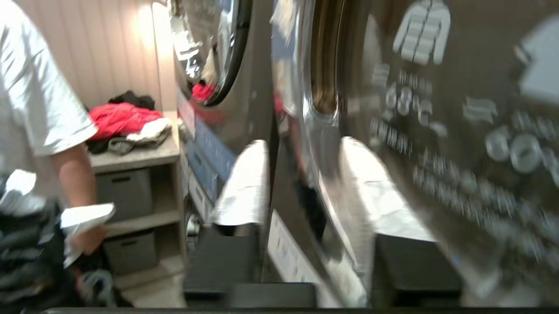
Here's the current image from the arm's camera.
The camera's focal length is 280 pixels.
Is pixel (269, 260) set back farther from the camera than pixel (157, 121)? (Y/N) N
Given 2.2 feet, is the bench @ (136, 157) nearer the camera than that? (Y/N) N
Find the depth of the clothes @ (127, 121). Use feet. The distance from the camera to the clothes @ (127, 121) is 4.6 feet.
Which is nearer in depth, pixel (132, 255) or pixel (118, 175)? Of pixel (132, 255) and pixel (118, 175), nearest the camera position is pixel (118, 175).
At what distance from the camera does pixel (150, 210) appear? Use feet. The depth at pixel (150, 210) is 5.0 feet.
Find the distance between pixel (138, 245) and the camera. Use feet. Along the camera's viewing axis, pixel (138, 245) is 5.2 feet out.
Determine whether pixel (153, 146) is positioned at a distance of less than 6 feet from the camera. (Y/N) Y
